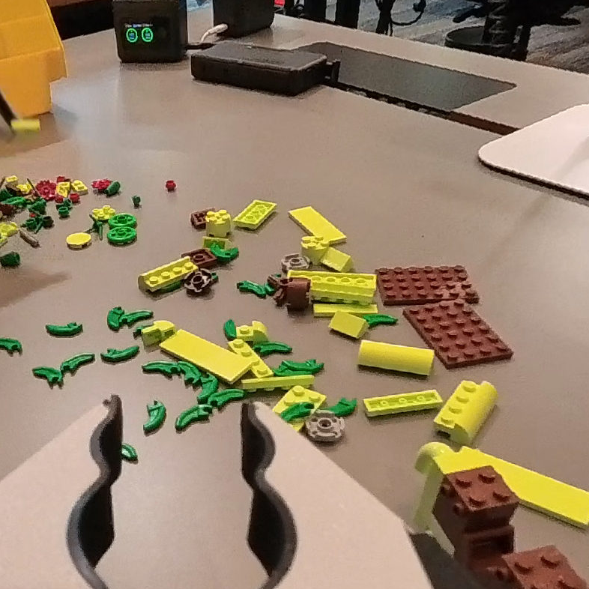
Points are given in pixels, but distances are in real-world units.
The point at 588,423 and the point at 72,16 are 88.0 centimeters apart.
The point at 588,423 appears at a camera distance of 26.9 centimeters.
distance from the point at 167,298 to the point at 487,69 is roughly 49.0 centimeters
In this image, the depth of the point at 7,237 is roughly 39.9 centimeters.
The distance of the point at 14,130 from the point at 491,446 is about 30.4 centimeters.
Of the point at 487,69 and the point at 72,16, the more remote from the camera is the point at 72,16.
The estimated depth of the point at 167,298 from the camera is 34.0 centimeters.
